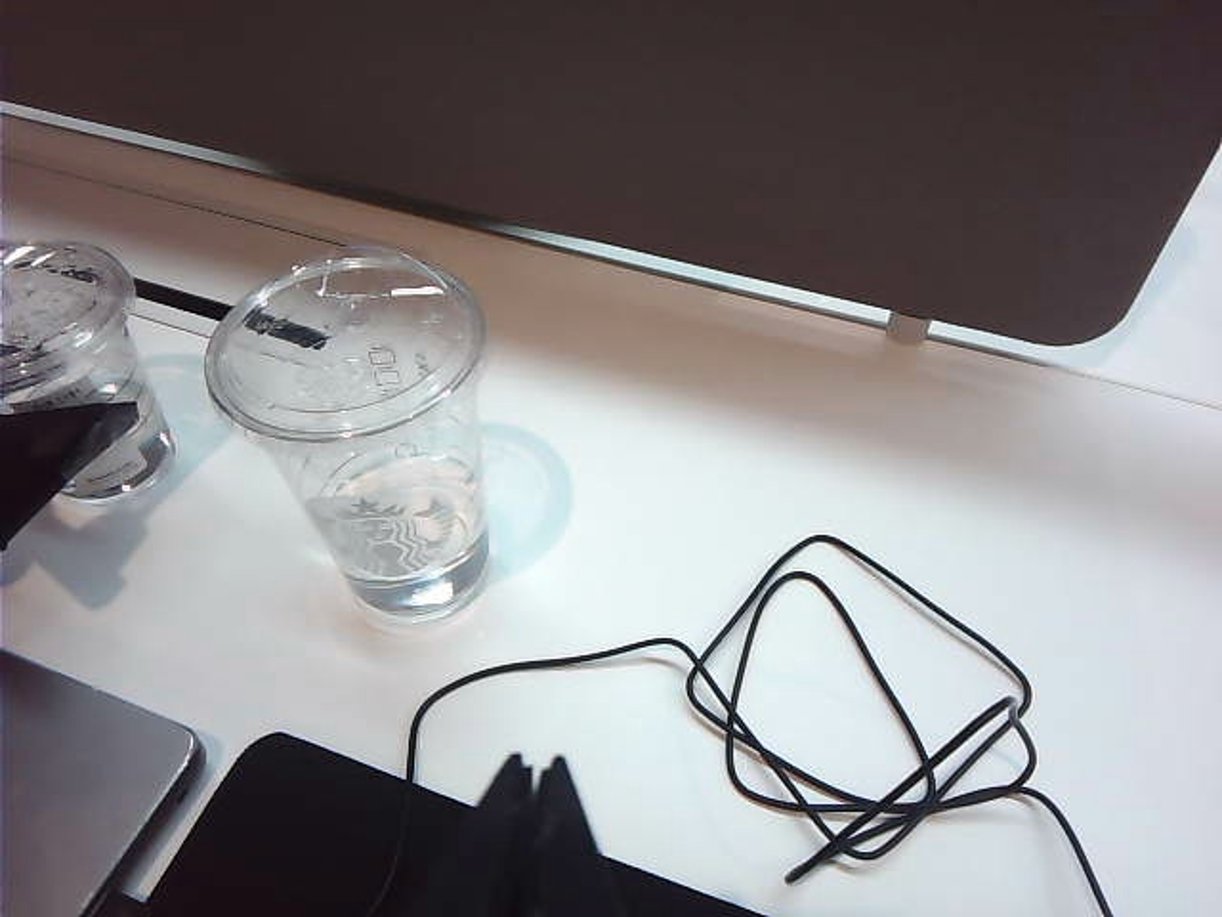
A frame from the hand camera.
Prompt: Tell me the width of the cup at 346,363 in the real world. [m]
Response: around 0.084 m

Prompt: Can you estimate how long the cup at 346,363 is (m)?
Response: around 0.144 m

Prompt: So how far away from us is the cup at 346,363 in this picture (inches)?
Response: around 11.7 in

